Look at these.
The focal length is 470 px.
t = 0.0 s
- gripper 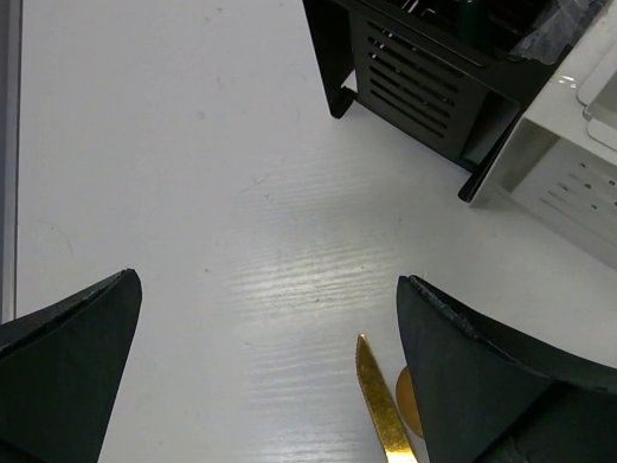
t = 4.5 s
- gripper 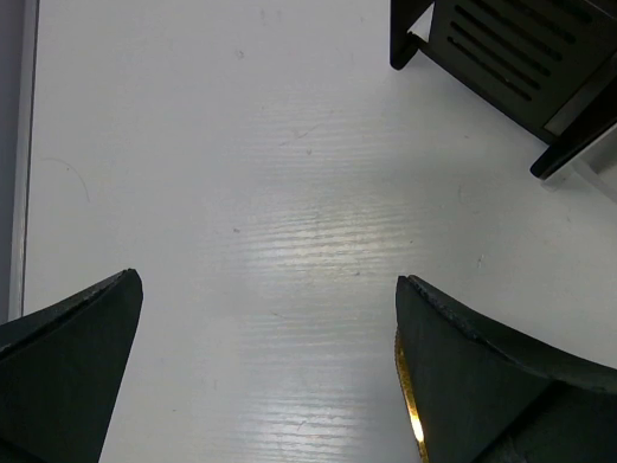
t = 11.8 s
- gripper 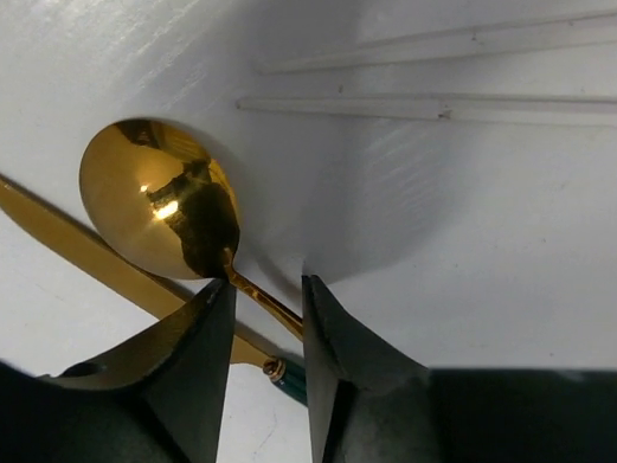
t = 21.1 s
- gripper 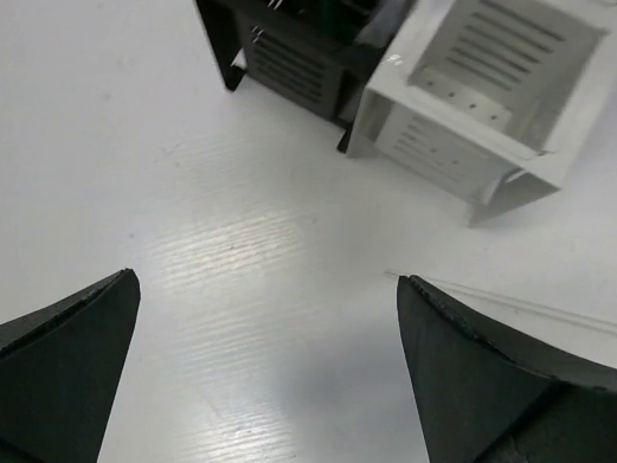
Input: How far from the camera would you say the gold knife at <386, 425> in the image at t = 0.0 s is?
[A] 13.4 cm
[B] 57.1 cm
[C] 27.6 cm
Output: [C] 27.6 cm
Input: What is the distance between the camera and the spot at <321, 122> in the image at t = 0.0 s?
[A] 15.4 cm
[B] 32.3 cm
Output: [B] 32.3 cm
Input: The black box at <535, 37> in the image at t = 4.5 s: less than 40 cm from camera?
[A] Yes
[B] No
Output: [A] Yes
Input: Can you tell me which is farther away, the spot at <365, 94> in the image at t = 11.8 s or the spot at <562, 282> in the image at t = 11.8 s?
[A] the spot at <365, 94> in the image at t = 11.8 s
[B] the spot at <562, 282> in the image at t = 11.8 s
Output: [B] the spot at <562, 282> in the image at t = 11.8 s
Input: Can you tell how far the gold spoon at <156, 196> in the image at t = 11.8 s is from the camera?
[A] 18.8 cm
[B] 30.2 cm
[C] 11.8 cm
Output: [C] 11.8 cm
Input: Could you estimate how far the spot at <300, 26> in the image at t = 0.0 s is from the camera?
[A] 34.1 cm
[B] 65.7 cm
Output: [A] 34.1 cm
